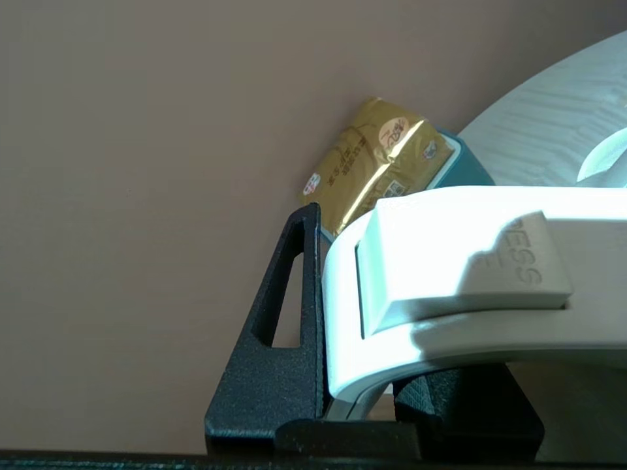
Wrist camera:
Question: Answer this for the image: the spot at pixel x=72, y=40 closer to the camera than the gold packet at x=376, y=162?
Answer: yes

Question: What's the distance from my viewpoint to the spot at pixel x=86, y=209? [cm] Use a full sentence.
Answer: The spot at pixel x=86, y=209 has a depth from the camera of 38.5 cm.

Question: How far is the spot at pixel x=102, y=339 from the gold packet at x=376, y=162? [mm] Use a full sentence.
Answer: The spot at pixel x=102, y=339 and the gold packet at x=376, y=162 sit about 345 mm from each other.

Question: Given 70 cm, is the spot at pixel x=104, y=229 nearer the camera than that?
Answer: yes

